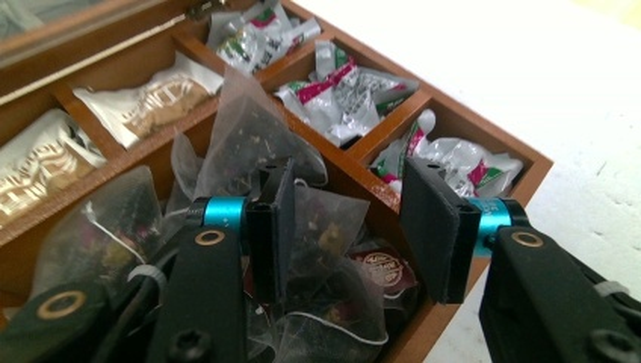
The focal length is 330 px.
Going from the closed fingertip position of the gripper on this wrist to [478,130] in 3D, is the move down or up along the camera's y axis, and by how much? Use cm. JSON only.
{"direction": "up", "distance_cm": 2.9}

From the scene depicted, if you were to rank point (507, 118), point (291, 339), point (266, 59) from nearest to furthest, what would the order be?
point (291, 339)
point (266, 59)
point (507, 118)

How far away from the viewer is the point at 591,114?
0.232 m

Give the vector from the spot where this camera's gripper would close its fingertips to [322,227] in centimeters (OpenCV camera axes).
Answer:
(-0.9, 1.1, 1.0)

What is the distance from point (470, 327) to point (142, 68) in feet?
0.687

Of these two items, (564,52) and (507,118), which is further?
(564,52)

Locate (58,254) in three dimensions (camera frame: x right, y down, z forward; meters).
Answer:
(-0.090, 0.026, 0.112)

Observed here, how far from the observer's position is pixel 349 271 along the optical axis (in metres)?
0.121

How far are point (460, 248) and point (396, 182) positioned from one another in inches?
2.35

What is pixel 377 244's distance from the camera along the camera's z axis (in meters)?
0.131

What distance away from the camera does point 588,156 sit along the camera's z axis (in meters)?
0.211

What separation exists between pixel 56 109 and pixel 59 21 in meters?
0.039

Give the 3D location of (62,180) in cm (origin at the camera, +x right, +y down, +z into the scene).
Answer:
(-10.5, 0.0, 13.3)

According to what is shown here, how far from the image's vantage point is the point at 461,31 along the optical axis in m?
0.279

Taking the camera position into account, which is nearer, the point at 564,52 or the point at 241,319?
the point at 241,319

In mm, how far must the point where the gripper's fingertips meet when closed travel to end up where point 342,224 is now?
13

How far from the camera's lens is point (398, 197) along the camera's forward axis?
0.423 ft

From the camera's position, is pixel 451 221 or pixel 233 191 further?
pixel 233 191

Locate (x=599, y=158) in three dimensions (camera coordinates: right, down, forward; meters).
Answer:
(0.182, -0.014, 0.211)

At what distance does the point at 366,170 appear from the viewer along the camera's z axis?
0.440 feet

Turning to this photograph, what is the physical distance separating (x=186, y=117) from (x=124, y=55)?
0.054 metres

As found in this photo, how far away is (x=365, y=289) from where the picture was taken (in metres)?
0.117

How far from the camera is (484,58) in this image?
0.261 m

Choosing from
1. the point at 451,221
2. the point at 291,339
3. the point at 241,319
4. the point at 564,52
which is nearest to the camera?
the point at 241,319

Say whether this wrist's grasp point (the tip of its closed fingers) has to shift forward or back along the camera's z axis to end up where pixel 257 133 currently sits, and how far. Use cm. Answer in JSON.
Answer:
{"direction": "forward", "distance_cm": 2.3}

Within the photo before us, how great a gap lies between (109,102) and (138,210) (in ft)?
0.215

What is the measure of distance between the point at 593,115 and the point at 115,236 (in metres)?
0.299
